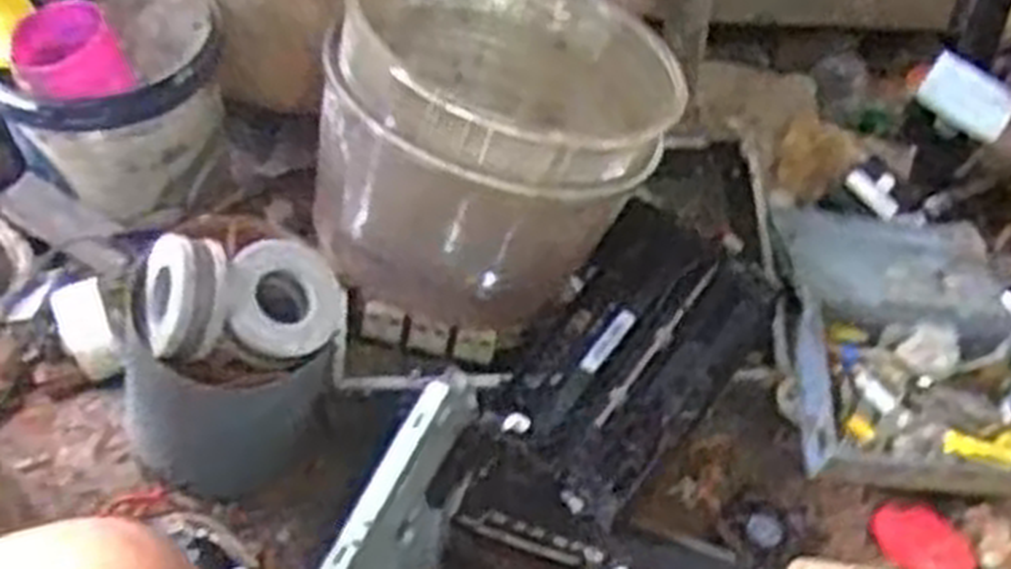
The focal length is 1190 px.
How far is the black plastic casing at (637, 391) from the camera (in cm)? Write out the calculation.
Opposite edges: (735, 258), (551, 494)
Actual size ≈ 26.6 cm
Size in the image = √((735 - 551)² + (494 - 258)²) = 299 px
Distance from the camera = focal length × actual size / size in the image = 1190 × 26.6 / 299 = 105.9 cm
